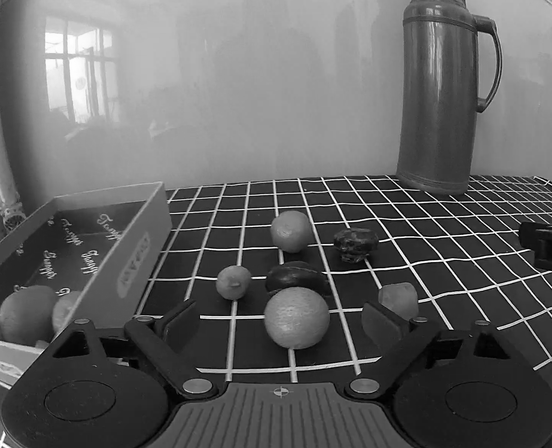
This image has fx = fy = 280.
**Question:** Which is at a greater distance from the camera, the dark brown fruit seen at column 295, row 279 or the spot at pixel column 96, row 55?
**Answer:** the spot at pixel column 96, row 55

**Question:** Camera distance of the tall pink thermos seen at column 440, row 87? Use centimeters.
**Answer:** about 33.6 cm

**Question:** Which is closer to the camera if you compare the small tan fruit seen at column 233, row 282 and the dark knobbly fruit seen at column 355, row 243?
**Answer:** the small tan fruit

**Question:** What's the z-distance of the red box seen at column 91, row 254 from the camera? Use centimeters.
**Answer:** about 27.2 cm

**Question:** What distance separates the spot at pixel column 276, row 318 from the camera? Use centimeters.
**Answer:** about 16.0 cm

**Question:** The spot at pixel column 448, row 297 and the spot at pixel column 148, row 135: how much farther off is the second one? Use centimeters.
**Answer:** about 25.4 cm

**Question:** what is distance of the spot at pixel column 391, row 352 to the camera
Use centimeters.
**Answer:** about 7.3 cm

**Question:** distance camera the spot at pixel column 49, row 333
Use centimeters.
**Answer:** about 14.2 cm

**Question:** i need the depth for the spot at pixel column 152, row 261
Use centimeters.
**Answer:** about 25.3 cm

